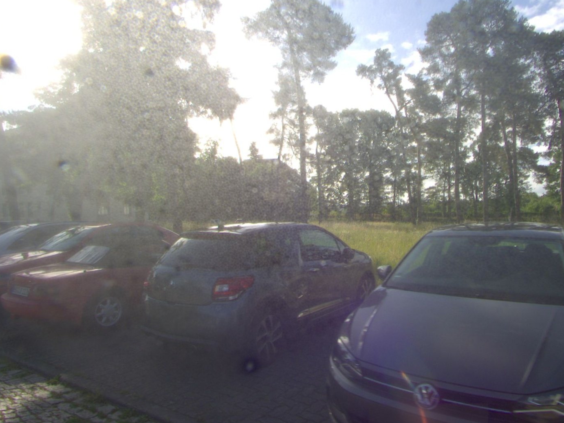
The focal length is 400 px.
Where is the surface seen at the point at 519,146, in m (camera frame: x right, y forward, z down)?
(29.01, 47.21, -7.61)

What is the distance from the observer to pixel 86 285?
18.0 feet

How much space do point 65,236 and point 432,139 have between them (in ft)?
177

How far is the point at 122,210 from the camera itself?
70.3 metres

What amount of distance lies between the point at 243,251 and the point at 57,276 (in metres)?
2.76

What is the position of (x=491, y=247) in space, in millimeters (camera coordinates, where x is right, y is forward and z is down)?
(1706, 3139, 278)

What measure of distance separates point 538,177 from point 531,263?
50532 millimetres

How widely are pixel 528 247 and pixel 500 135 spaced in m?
50.2

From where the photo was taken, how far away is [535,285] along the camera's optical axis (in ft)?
9.36

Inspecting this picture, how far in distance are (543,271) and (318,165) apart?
169 feet

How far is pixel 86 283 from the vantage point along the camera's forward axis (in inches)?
216

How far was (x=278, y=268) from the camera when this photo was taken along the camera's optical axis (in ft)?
14.4

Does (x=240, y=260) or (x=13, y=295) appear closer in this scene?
(x=240, y=260)

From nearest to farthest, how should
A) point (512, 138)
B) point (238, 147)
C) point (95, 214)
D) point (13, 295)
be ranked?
point (13, 295) → point (238, 147) → point (512, 138) → point (95, 214)

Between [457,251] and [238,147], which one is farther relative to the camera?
[238,147]

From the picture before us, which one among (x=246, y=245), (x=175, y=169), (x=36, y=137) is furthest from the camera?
(x=175, y=169)

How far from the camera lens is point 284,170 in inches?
2372

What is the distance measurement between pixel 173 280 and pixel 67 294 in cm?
199

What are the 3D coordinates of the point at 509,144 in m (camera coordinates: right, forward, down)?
(27.43, 46.64, -7.75)

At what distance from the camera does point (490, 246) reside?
3.23 meters

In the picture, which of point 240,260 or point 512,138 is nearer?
point 240,260

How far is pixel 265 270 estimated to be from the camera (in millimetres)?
4271

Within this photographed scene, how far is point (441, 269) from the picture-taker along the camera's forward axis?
4266 mm
